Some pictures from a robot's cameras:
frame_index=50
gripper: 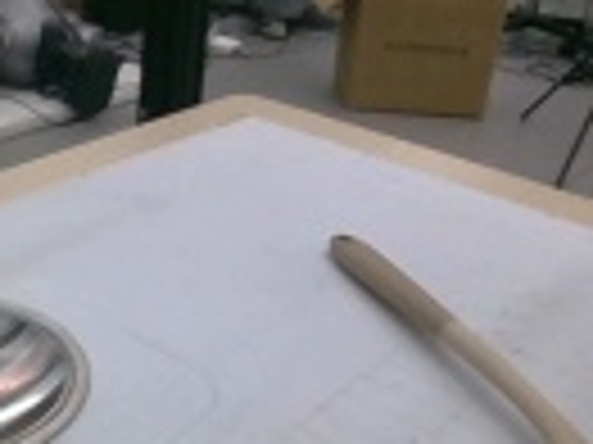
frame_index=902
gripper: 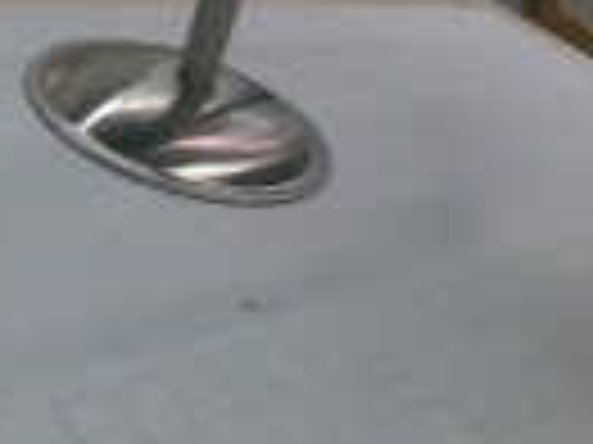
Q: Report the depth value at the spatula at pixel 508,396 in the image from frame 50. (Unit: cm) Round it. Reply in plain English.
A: Close to 47 centimeters.
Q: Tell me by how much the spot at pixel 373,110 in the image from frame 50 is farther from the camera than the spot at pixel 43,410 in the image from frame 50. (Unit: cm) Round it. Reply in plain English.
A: It's 256 centimeters farther away.
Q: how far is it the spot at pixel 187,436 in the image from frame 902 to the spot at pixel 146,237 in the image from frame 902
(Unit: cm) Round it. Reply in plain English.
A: About 11 centimeters, straight-line.
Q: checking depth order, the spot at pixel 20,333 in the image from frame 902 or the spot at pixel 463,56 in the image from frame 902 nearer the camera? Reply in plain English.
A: The spot at pixel 20,333 in the image from frame 902 is nearer.
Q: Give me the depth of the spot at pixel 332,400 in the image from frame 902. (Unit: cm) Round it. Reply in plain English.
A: I'd say 33 centimeters.
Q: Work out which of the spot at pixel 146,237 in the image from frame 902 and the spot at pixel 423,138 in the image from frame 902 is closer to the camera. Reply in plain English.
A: I'd say the spot at pixel 146,237 in the image from frame 902.
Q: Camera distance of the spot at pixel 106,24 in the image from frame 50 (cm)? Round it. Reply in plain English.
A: The camera is 322 centimeters from the spot at pixel 106,24 in the image from frame 50.
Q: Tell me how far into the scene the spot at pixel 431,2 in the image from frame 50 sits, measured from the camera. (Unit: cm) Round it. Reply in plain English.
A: 286 centimeters or so.
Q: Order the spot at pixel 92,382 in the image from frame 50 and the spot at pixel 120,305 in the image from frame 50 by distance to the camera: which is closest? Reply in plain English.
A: That would be the spot at pixel 92,382 in the image from frame 50.
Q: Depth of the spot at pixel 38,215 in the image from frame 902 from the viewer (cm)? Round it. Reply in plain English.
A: Its depth is about 36 centimeters.
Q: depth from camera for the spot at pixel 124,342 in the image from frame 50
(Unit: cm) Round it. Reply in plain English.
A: It's 48 centimeters away.
